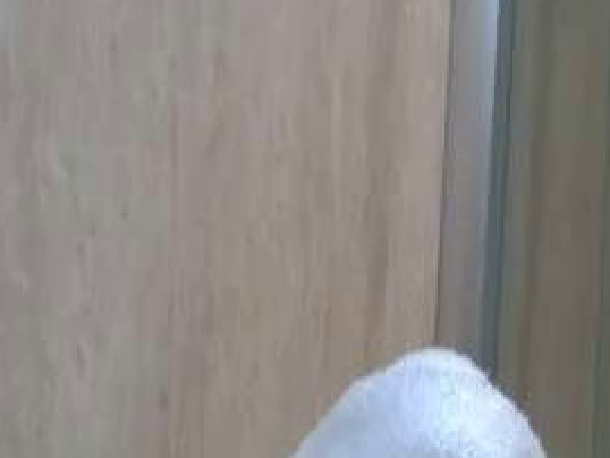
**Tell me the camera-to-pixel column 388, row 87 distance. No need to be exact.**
0.53 m

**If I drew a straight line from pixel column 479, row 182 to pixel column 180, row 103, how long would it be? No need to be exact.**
0.27 m

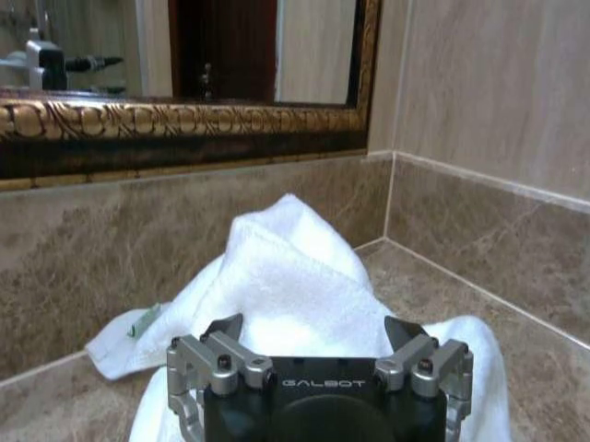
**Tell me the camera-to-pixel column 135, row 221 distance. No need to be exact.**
0.28 m

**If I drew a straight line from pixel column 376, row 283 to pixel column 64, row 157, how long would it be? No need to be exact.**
0.37 m

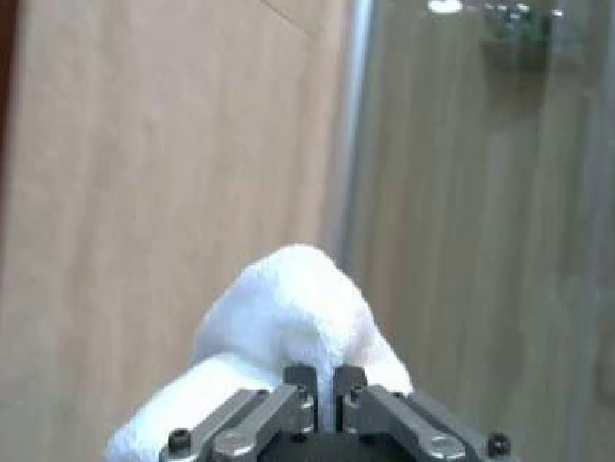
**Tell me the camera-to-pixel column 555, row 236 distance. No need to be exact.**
0.62 m

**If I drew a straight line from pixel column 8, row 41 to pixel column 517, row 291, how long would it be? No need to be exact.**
0.62 m

